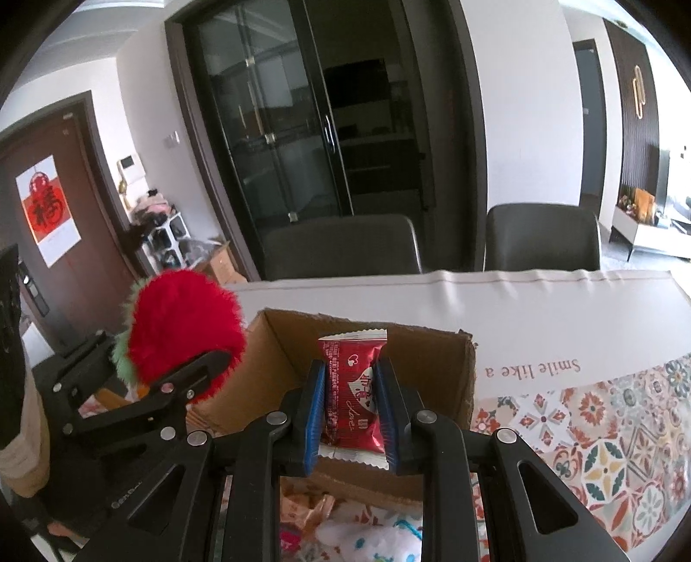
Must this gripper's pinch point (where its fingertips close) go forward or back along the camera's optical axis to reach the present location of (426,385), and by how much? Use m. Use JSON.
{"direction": "forward", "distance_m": 0.144}

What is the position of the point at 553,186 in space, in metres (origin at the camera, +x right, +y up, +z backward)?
(1.049, 0.572, -0.981)

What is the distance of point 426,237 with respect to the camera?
5.220 ft

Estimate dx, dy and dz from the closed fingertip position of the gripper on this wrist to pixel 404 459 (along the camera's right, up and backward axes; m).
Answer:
(0.014, -0.008, 0.066)

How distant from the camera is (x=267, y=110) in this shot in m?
1.125

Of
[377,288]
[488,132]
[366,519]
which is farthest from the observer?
[488,132]

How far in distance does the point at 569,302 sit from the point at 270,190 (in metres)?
1.533

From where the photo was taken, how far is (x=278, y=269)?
63.5 cm

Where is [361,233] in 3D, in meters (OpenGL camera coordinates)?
(0.026, 0.138, -0.562)

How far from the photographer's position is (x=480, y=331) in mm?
398

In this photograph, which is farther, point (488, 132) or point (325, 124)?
point (325, 124)

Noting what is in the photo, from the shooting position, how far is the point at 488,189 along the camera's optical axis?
1100 mm

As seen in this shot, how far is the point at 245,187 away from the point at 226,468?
168.3 cm

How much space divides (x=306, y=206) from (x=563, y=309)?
54.66 inches

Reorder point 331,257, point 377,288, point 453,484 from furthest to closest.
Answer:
point 331,257 → point 377,288 → point 453,484

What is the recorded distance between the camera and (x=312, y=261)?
0.609 metres

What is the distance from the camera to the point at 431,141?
3.968ft

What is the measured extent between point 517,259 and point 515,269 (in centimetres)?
2.3

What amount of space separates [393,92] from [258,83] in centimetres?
195.8

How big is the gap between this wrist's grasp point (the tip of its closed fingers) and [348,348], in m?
0.019

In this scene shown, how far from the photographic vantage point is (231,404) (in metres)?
0.250

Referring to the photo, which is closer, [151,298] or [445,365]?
[151,298]

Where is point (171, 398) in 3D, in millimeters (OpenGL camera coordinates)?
(-79, -45, -93)

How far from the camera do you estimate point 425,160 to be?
1289 mm

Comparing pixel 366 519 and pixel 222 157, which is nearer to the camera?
pixel 366 519

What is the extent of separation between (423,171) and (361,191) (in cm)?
174.5

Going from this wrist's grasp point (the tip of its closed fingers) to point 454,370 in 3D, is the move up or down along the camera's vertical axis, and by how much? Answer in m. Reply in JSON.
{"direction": "down", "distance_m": 0.035}
